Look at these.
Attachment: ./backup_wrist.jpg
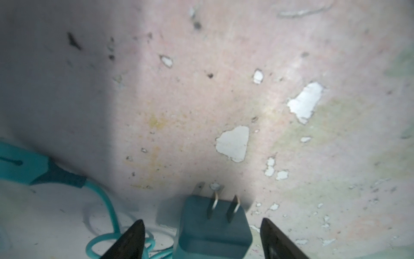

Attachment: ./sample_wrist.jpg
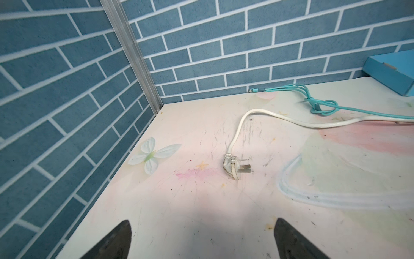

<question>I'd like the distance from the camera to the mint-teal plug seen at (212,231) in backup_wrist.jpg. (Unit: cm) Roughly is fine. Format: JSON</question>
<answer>{"estimate_cm": 8}</answer>
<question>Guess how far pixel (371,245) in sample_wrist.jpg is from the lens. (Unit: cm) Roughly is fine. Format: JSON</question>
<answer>{"estimate_cm": 14}</answer>
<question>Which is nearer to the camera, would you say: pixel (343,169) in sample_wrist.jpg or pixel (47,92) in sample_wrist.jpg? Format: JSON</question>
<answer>{"estimate": "pixel (343,169) in sample_wrist.jpg"}</answer>
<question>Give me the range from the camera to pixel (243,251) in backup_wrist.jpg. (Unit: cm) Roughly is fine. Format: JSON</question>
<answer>{"estimate_cm": 8}</answer>
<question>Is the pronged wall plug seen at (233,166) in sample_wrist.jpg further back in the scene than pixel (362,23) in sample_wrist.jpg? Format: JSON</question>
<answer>{"estimate": false}</answer>
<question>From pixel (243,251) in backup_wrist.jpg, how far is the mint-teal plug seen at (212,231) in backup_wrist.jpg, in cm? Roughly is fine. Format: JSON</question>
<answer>{"estimate_cm": 2}</answer>
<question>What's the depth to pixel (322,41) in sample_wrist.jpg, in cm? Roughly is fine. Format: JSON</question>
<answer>{"estimate_cm": 32}</answer>
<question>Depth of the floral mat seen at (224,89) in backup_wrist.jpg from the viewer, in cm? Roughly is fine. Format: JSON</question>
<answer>{"estimate_cm": 6}</answer>
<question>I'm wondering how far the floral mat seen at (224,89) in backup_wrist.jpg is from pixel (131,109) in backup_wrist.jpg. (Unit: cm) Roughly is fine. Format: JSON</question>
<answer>{"estimate_cm": 4}</answer>
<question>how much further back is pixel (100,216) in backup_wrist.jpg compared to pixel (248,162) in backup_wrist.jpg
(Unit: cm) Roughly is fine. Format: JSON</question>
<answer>{"estimate_cm": 3}</answer>
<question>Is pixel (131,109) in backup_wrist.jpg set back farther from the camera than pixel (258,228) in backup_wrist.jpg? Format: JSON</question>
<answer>{"estimate": false}</answer>
